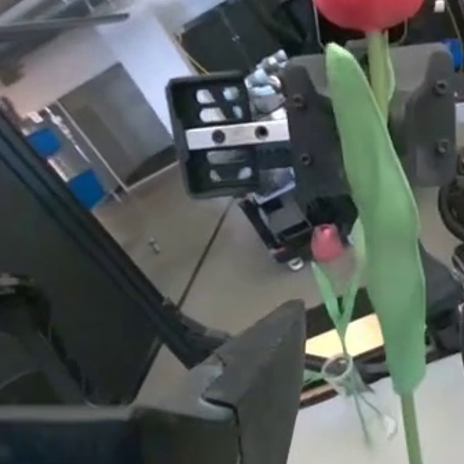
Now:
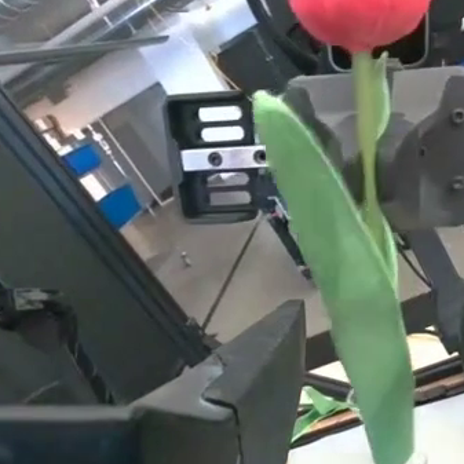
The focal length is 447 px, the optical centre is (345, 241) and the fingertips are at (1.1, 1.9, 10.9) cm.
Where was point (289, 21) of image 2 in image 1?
[273, 1]
